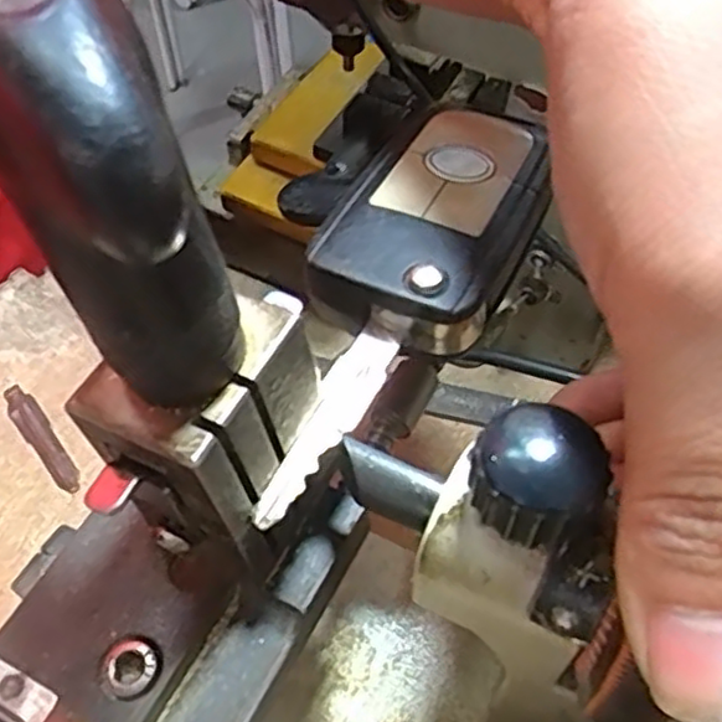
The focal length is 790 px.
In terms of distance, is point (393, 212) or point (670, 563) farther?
point (393, 212)

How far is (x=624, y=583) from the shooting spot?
99 mm

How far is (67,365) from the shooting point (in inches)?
11.87

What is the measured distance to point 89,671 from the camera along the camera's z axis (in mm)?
136

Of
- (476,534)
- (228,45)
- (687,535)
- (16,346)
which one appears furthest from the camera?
(228,45)

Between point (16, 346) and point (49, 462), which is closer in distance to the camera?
point (49, 462)

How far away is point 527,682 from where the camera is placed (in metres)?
0.141

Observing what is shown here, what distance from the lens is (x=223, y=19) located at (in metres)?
1.670

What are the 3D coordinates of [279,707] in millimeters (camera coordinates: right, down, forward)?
(-19, 82, 186)

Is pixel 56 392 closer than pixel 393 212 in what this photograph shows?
No

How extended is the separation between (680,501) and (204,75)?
1825mm

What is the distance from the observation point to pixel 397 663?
0.189 m

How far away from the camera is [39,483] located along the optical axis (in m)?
0.273

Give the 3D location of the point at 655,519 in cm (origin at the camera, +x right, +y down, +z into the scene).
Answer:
(3.5, 1.9, 9.4)

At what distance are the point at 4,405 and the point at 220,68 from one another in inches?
61.96

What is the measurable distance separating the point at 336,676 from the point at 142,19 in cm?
172.8

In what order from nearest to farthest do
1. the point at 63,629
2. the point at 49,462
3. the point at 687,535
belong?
the point at 687,535 → the point at 63,629 → the point at 49,462

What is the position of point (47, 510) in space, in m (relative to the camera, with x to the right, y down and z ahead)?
(-0.105, 0.050, 0.267)

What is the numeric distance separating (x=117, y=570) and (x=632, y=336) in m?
0.102

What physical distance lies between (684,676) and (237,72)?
5.717 feet

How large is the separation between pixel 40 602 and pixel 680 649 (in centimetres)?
10.9

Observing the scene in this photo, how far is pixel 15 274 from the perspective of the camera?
12.91 inches

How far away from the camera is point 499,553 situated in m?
0.116
